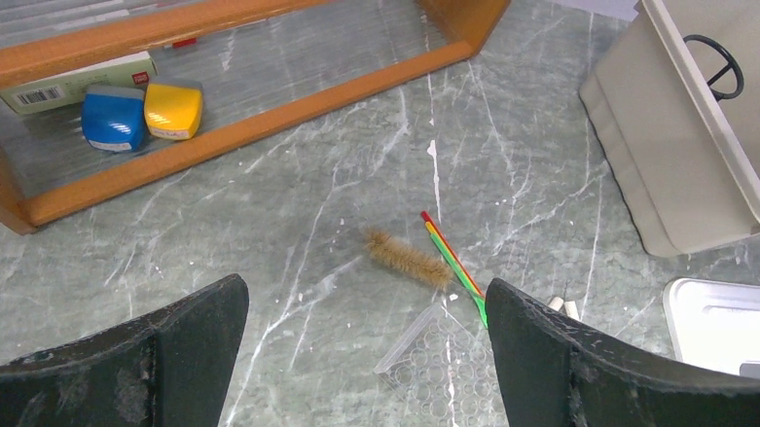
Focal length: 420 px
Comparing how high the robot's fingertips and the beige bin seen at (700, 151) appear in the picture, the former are lower.
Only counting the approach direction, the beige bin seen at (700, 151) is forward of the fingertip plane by 23.4 cm.
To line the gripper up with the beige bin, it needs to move 30.5 cm to the right.
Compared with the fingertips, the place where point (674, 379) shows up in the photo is lower.
